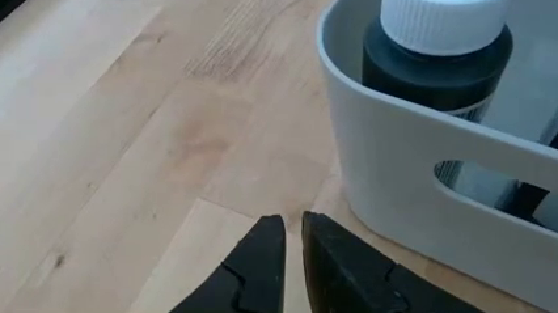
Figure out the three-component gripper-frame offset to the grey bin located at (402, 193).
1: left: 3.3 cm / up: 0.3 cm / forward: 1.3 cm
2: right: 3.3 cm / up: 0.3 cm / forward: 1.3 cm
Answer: 2: right: 3.3 cm / up: 0.3 cm / forward: 1.3 cm
